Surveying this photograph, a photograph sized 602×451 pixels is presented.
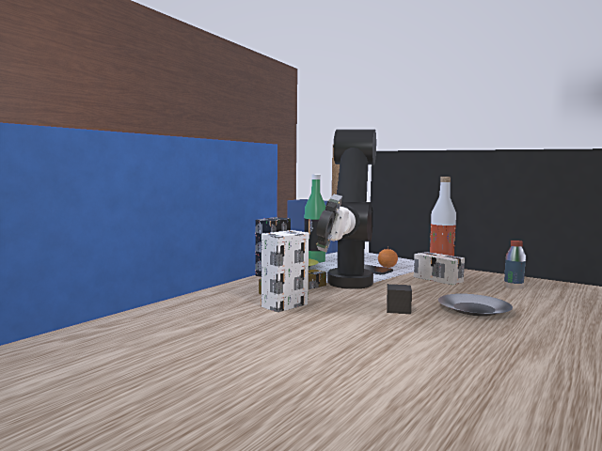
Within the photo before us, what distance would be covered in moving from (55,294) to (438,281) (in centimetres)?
104.3

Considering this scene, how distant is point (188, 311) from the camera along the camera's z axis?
1.07m

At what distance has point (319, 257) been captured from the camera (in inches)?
64.13

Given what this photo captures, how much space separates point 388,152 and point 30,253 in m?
1.38

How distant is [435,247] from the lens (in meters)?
1.51

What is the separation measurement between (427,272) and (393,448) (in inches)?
34.98

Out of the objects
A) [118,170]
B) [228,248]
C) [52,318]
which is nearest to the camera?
[52,318]

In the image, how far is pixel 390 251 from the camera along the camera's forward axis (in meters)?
1.55

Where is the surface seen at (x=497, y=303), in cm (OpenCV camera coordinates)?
(46.3, 18.5, 112.1)

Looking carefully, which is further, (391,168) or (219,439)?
(391,168)

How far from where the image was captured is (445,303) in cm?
111.7

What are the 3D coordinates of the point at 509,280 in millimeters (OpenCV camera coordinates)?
(576, 152, 1313)

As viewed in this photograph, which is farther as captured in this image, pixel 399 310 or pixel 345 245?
pixel 345 245

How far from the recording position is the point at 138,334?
0.92 m

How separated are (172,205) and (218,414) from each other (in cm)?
100.6

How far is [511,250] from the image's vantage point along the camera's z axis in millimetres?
1311

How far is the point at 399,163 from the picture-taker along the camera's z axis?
1.97 meters
